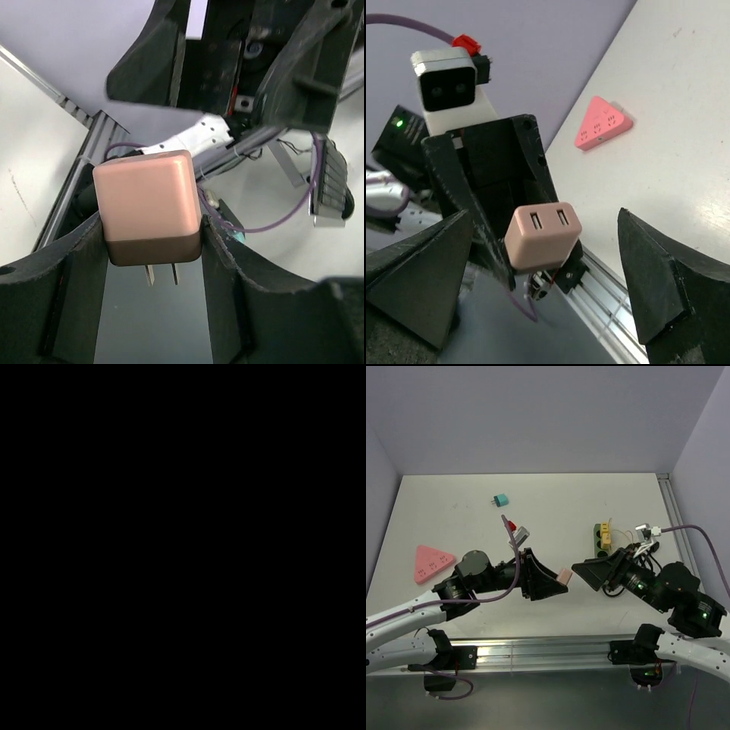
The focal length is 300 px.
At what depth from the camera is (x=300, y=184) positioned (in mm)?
786

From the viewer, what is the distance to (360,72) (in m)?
0.62

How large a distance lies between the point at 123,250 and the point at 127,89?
0.09 metres

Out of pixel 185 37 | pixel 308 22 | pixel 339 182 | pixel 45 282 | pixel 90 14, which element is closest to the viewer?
pixel 45 282

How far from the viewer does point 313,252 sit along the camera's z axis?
118.6 centimetres

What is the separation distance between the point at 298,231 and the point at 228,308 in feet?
3.69

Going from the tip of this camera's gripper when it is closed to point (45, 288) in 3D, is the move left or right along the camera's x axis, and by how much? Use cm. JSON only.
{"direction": "left", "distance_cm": 1.9}

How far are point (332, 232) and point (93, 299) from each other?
117.5 cm

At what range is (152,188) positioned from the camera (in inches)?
4.44

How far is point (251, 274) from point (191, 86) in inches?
6.32

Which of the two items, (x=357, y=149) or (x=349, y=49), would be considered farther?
(x=357, y=149)

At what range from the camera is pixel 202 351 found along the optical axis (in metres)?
0.57

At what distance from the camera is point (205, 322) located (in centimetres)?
62.4

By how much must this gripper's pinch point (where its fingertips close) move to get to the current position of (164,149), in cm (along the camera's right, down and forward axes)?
(-1.5, -7.0, 32.7)

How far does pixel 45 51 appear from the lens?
0.61 meters

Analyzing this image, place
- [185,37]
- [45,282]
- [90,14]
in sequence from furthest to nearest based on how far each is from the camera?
[90,14] > [185,37] > [45,282]

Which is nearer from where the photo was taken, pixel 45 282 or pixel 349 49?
pixel 45 282

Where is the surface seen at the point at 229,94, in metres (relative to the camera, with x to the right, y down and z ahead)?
(0.032, -0.057, 0.197)

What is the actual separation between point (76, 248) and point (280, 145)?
0.73m

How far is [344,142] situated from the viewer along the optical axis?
0.87 meters

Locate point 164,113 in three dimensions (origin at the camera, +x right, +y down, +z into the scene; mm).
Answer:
(-42, -165, 721)

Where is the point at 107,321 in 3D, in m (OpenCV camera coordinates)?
(-0.114, 0.212, 0.444)

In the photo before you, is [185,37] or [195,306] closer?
[185,37]

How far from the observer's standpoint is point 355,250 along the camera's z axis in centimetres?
117.5

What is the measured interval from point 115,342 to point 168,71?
0.41 m

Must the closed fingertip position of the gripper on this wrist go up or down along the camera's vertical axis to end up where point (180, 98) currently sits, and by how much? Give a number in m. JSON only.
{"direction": "up", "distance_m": 0.078}

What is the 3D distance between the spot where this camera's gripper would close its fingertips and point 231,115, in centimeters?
9.5
